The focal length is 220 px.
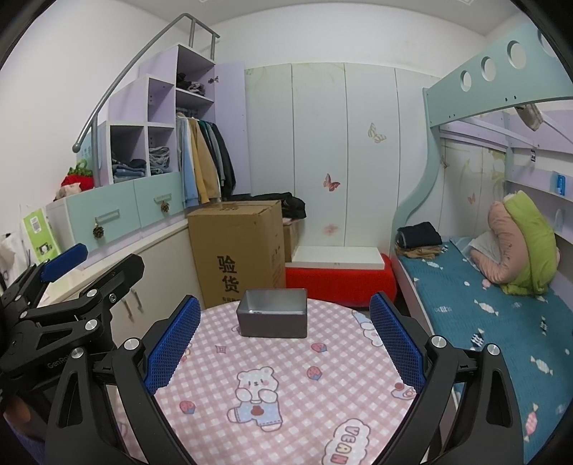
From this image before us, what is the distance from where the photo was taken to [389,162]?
4.682 feet

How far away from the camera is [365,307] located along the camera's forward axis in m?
1.497

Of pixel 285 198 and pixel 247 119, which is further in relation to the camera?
pixel 247 119

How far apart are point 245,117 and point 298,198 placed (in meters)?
0.753

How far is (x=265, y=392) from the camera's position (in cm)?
30.7

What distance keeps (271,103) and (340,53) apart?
0.700 metres

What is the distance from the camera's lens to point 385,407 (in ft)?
0.806

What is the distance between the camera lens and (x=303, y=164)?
1.588 meters

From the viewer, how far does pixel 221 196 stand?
1.537 metres

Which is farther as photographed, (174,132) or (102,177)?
(174,132)

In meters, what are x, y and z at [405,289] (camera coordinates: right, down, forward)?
(0.752, 0.315, 1.179)

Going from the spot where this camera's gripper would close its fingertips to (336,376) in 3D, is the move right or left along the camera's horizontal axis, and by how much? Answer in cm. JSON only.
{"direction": "right", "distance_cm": 9.3}

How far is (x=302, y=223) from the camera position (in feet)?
5.719

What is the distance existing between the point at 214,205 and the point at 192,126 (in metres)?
0.535

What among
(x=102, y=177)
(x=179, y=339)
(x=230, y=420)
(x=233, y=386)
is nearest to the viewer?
(x=179, y=339)

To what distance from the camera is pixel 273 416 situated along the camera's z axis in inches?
10.22

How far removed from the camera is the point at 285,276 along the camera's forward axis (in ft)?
4.908

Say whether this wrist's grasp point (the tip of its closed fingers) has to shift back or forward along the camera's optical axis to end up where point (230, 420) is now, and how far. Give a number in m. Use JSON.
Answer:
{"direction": "forward", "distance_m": 0.120}

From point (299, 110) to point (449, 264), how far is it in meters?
1.525

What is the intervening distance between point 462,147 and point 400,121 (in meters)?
0.572

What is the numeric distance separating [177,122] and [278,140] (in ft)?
2.515

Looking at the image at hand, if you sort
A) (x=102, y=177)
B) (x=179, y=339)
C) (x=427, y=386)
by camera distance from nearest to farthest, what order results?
1. (x=427, y=386)
2. (x=179, y=339)
3. (x=102, y=177)

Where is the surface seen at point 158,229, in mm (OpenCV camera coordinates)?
(-665, -48, 1058)

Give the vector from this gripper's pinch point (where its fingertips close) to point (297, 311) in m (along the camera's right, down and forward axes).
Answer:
(0.033, 0.142, 0.386)

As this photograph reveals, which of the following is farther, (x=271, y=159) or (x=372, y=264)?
(x=271, y=159)

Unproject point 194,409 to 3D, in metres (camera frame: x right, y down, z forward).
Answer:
(-0.145, 0.281, 0.261)

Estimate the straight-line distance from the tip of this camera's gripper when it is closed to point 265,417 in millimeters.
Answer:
273
